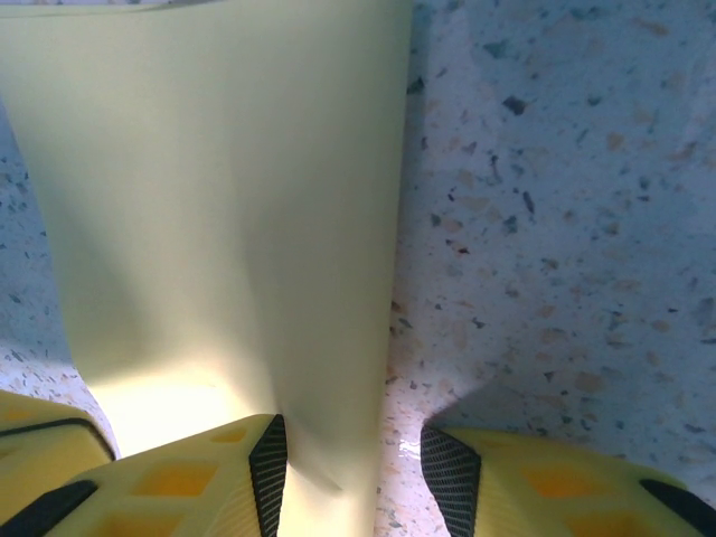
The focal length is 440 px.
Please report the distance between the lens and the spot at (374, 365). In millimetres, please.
84 millimetres
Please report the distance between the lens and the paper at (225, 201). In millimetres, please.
80 millimetres
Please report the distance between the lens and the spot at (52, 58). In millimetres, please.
82 millimetres
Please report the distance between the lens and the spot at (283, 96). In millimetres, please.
68 millimetres
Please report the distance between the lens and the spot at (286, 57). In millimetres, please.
65 millimetres
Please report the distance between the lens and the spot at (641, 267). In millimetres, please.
61 millimetres
